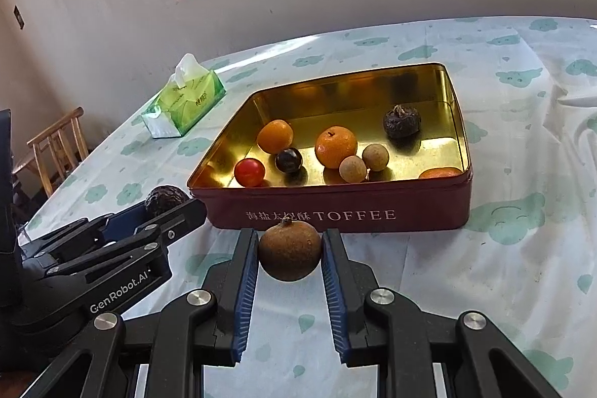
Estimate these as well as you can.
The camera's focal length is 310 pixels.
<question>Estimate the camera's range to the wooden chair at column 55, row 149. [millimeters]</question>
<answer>1134 millimeters.</answer>
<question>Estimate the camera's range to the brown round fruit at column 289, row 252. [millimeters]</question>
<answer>108 millimeters.</answer>
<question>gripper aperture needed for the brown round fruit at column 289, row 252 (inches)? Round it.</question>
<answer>1 inch.</answer>
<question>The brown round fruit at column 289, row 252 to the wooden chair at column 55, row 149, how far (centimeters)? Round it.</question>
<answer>148 centimeters.</answer>
